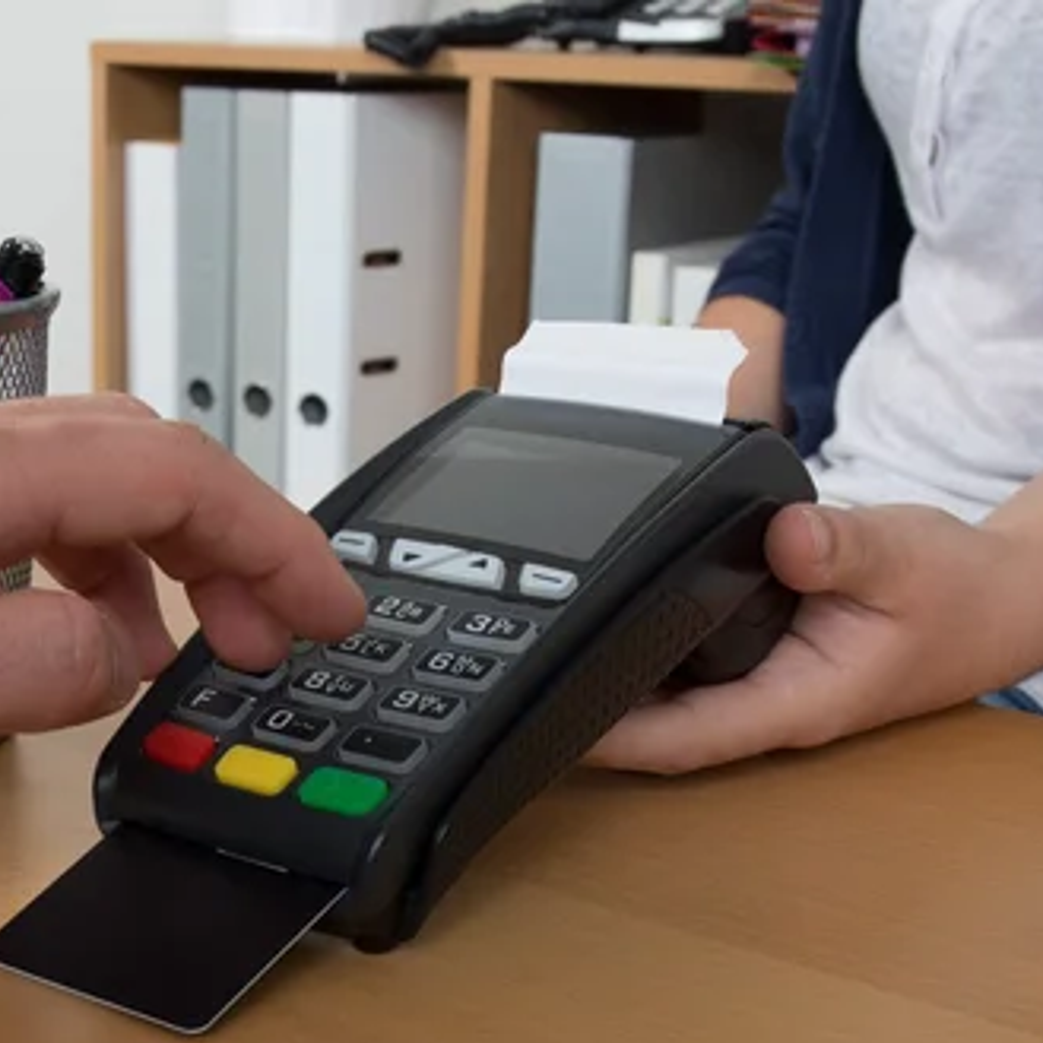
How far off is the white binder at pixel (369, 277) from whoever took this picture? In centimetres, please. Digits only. 162.9
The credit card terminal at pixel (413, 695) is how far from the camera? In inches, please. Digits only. 25.1
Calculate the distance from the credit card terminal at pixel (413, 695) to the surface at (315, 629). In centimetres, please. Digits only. 2.7
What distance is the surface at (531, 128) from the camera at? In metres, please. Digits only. 1.553
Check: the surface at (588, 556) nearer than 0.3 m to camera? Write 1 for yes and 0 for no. 0
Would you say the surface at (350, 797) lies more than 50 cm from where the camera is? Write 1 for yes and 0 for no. 1
